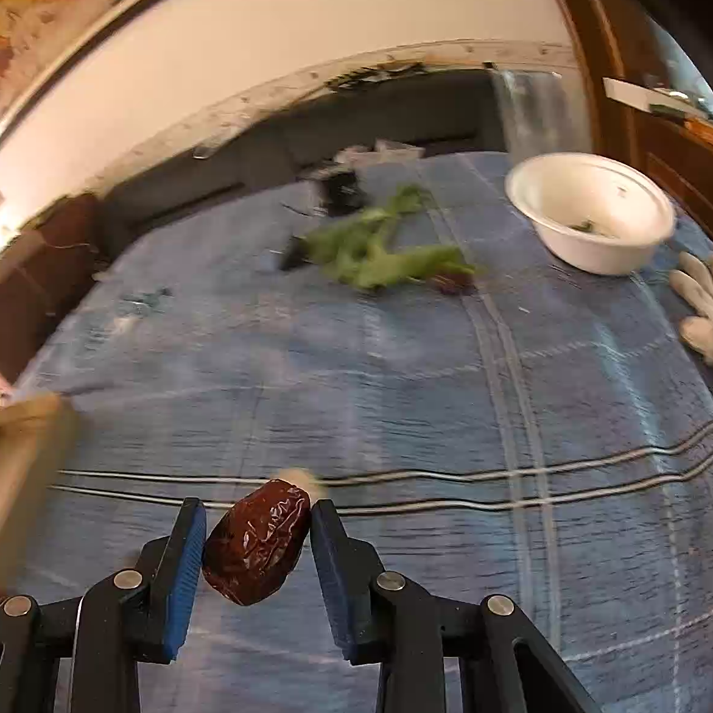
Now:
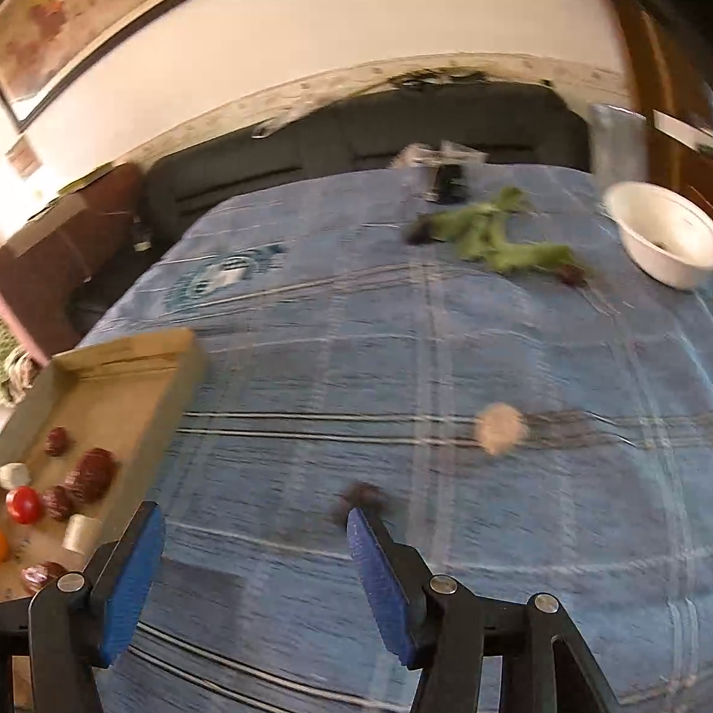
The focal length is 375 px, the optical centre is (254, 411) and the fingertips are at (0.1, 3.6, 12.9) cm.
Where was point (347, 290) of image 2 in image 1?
[204, 336]
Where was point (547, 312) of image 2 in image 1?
[405, 337]
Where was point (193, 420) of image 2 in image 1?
[60, 477]
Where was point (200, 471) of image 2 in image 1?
[54, 525]
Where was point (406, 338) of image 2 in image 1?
[234, 389]
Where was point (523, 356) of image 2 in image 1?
[348, 402]
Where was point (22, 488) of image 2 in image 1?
out of view
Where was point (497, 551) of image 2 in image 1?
[257, 630]
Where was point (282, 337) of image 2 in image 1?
[138, 393]
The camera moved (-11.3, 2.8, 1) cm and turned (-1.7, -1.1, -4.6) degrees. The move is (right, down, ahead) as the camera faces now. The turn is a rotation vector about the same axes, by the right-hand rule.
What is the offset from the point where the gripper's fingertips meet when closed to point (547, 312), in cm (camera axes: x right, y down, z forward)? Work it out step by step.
Same point in image 1: (405, 337)
Lens distortion: too large to triangulate
Depth ≈ 20.6 cm
Right of the camera ≈ 21.6 cm
Down from the camera ≈ -7.3 cm
Offset = (right, down, depth) - fingertips = (21.6, -7.3, 20.6) - (0.1, 3.6, 12.9) = (21.5, -10.9, 7.7) cm
Is that point where the fingertips would close? no
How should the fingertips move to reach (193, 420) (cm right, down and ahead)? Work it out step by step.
Same point in image 1: (60, 477)
Lens distortion: too large to triangulate
Depth ≈ 27.6 cm
Right of the camera = (x - centre x) × depth / focal length = (193 - 254) × 27.6 / 375 = -4.5 cm
Down from the camera = (y - centre y) × depth / focal length = (420 - 411) × 27.6 / 375 = 0.7 cm
Offset = (right, down, depth) - fingertips = (-4.5, 0.7, 27.6) - (0.1, 3.6, 12.9) = (-4.6, -2.9, 14.7) cm
Is that point where the fingertips would close? no
